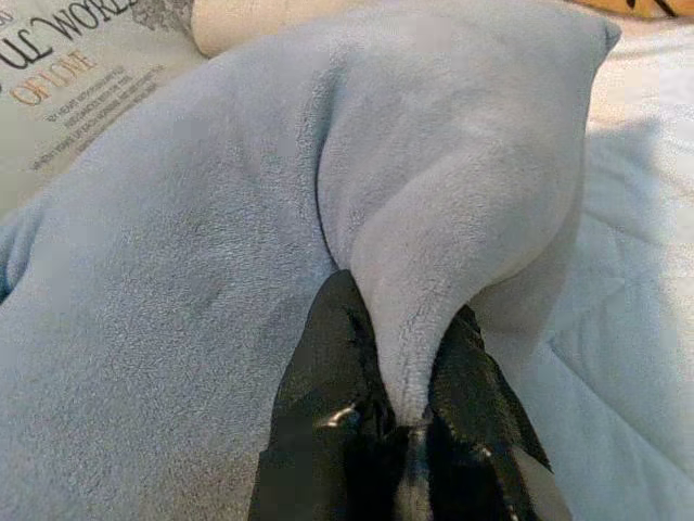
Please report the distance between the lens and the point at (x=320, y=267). It's roughly 11 cm from the lens.
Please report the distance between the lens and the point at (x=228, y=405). It's roughly 9 cm from the lens.
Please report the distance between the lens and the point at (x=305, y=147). It's roughly 11 cm from the lens.
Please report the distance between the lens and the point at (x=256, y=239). It's roughly 11 cm from the lens.
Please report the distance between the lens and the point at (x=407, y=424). It's roughly 6 cm from the lens.
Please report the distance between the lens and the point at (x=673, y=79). It's roughly 32 cm from the lens.
